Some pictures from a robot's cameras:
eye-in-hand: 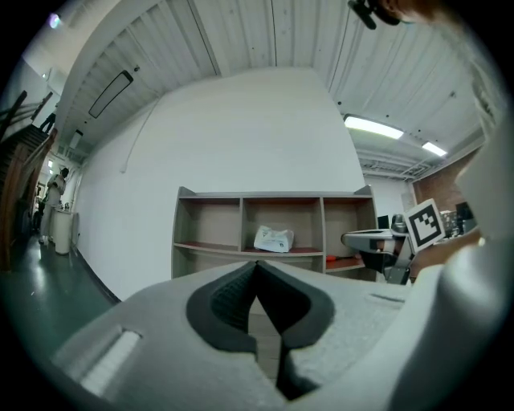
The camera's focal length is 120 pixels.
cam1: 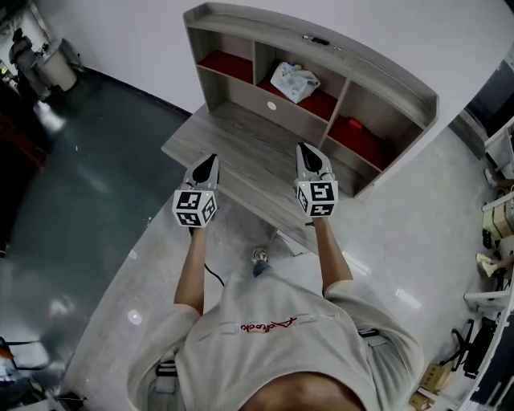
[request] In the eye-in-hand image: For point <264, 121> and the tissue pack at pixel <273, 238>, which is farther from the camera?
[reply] point <264, 121>
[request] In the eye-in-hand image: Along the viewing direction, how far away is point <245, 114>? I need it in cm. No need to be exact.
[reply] 73
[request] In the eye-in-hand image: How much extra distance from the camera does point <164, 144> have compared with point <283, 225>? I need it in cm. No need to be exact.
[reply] 23
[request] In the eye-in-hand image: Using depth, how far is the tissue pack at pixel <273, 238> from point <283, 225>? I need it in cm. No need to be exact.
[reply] 13
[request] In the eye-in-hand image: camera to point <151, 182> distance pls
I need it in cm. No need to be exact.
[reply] 71
